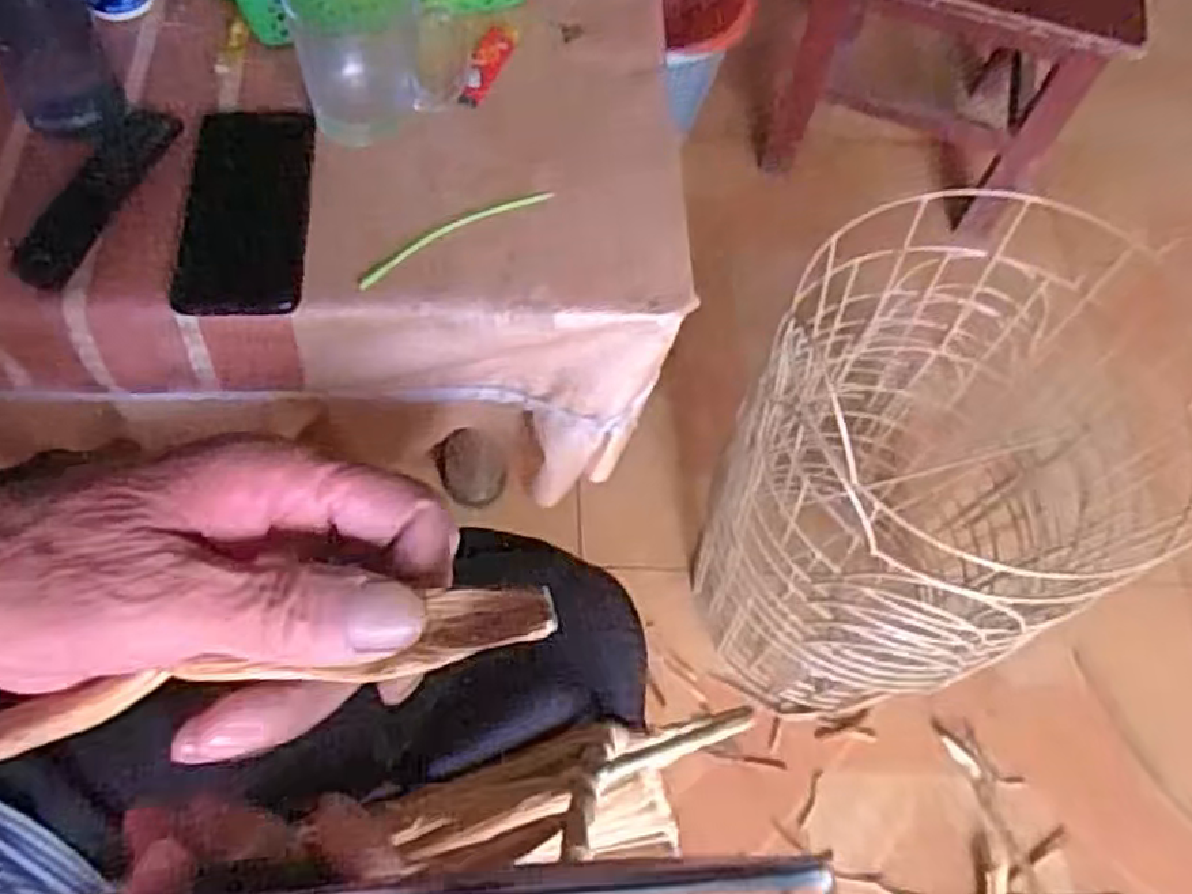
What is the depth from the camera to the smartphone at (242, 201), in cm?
62.5
